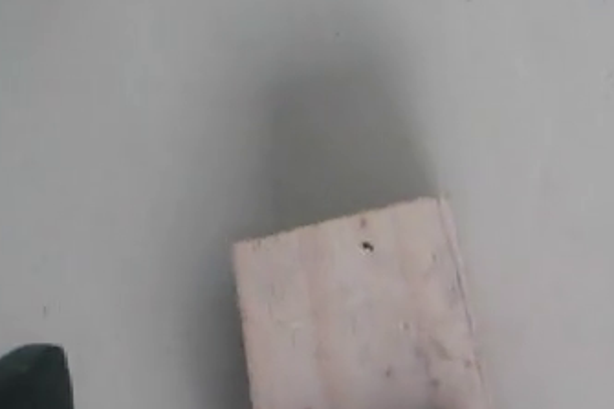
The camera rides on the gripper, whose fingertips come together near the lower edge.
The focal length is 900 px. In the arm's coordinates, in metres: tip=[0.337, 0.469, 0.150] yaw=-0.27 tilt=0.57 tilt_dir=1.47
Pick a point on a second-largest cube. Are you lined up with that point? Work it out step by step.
Second-largest cube: at (360, 331)
Where the gripper would land: (444, 378)
Offset right in the image ≈ -0.022 m
Offset up in the image ≈ 0.011 m
Image right, in the arm's axes = (cos(yaw), sin(yaw)) = (cos(-0.27), sin(-0.27)) = (0.964, -0.267)
Image up, in the arm's axes = (-sin(yaw), cos(yaw)) = (0.267, 0.964)
Move = offset right × image right + offset up × image up = -0.022 × (0.964, -0.267) + 0.011 × (0.267, 0.964) = (-0.018, 0.016) m
New position = tip + move = (0.337, 0.469) + (-0.018, 0.016) = (0.319, 0.485) m
Length of the move = √((-0.018)² + 0.016²) = 0.024 m
Lined up (within 0.02 m)? 0.024 ≥ 0.02, so no
